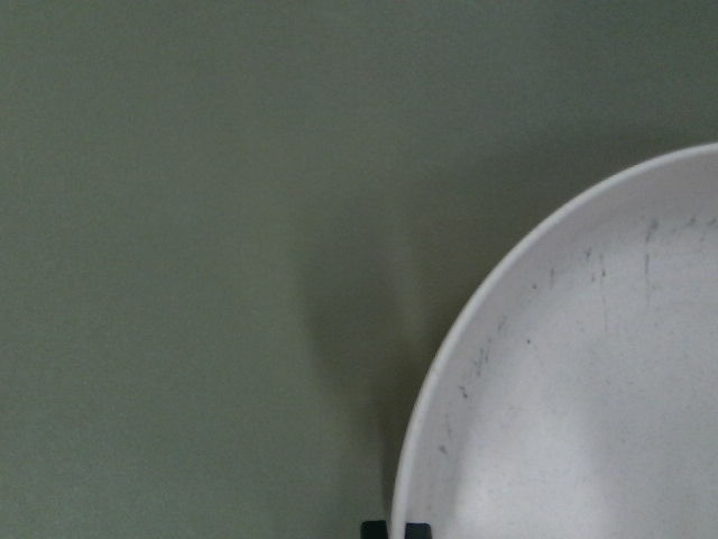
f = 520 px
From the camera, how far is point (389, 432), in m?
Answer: roughly 0.167 meters
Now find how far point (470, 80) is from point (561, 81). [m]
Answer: roughly 0.031 meters
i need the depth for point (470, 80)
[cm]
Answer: roughly 16.4 centimeters
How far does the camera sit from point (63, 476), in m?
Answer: roughly 0.151 meters
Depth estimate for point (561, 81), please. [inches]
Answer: roughly 6.7 inches
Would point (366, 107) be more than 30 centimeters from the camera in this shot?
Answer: no
